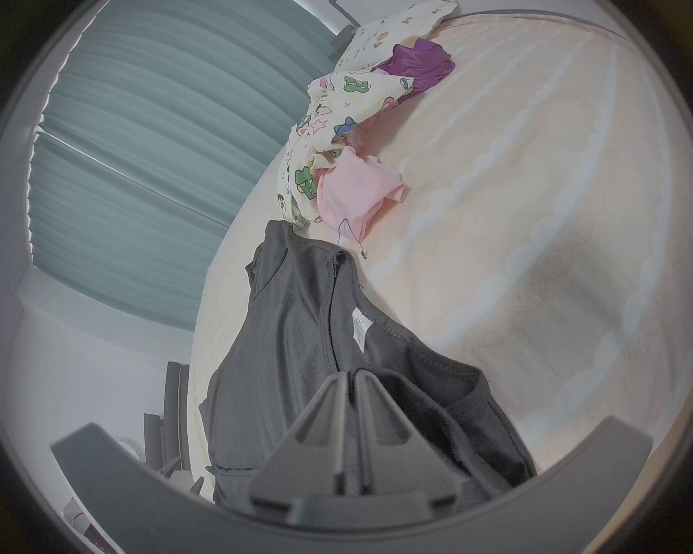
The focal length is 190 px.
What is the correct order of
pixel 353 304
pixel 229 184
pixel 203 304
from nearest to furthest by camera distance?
pixel 353 304 → pixel 203 304 → pixel 229 184

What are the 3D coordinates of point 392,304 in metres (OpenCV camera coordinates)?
(0.036, 0.022, 0.145)

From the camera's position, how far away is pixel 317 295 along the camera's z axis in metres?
0.203

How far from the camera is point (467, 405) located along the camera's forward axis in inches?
2.91

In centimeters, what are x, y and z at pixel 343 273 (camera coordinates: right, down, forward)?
(-0.3, -0.3, 18.9)

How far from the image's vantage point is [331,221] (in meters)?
0.219

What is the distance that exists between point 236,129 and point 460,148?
1487 mm

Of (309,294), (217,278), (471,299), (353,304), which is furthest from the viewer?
(217,278)

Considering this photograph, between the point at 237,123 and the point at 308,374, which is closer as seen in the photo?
the point at 308,374

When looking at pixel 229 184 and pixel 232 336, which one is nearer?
pixel 232 336

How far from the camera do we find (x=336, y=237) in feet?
0.738

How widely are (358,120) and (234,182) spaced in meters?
1.423

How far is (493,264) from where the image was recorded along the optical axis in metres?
0.102

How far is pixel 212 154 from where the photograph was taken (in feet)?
3.264

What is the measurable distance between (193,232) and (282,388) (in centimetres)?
173.0

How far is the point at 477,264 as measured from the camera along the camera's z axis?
0.110m

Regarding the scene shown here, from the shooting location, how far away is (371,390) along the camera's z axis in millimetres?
71

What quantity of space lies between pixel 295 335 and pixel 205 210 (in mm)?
1588

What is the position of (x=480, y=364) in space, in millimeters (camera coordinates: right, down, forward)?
(78, 51, 89)

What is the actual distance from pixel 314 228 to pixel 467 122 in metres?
0.241

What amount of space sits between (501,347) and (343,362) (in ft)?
0.387

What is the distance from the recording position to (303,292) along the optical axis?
206 millimetres
